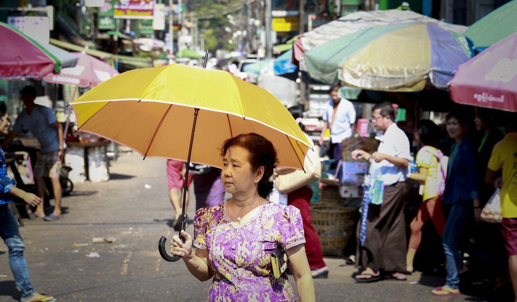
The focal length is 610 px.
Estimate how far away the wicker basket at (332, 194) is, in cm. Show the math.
Edges: (320, 199), (344, 199)
Real size: about 35.1 cm
Apparent size = 344 - 320 = 24 px
Distance from the camera = focal length * real size / apparent size = 610 * 35.1 / 24 = 892.1 cm
